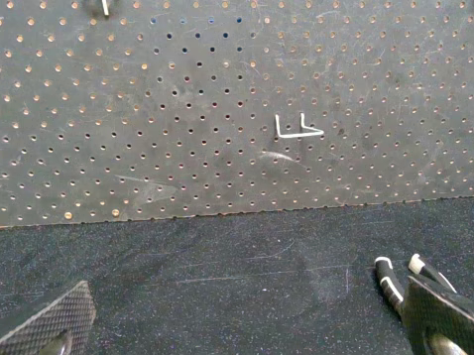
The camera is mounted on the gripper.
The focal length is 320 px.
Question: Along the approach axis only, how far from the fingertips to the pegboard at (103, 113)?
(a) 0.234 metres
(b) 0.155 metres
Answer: (a)

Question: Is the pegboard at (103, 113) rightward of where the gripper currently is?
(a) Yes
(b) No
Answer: (b)

